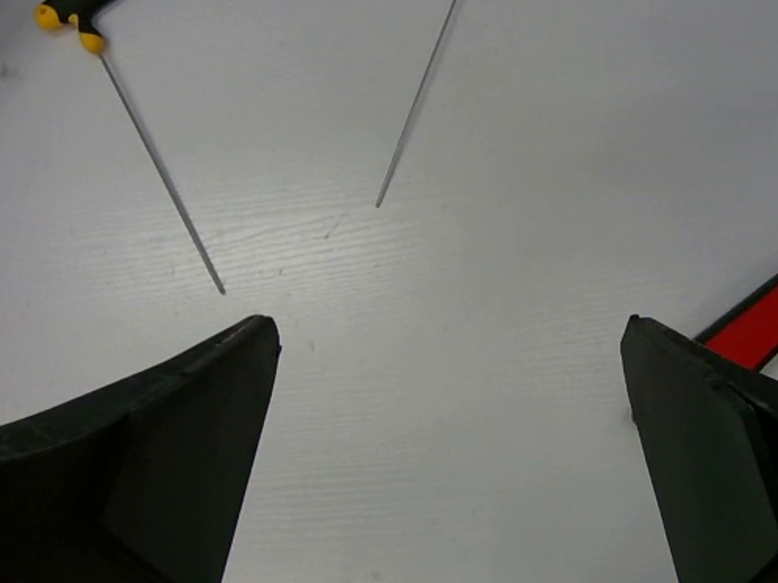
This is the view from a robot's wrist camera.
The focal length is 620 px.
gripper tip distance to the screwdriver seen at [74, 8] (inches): 17
